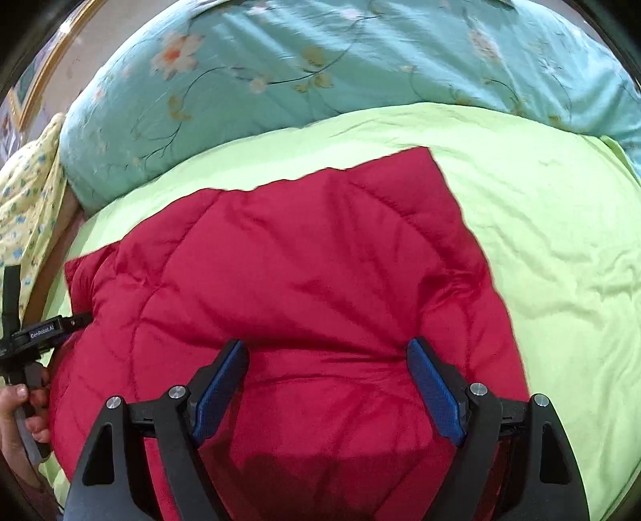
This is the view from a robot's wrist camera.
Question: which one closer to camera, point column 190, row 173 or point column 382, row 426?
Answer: Point column 382, row 426 is the nearer one.

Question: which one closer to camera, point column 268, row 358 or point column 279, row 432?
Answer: Point column 279, row 432 is the nearer one.

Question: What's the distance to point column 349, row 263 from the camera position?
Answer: 120 mm.

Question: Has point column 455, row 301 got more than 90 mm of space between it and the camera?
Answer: Yes.

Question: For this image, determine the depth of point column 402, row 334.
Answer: Depth: 115 mm.

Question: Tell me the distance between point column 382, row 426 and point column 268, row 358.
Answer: approx 63 mm

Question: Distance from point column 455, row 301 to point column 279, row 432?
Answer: Somewhere around 108 mm.

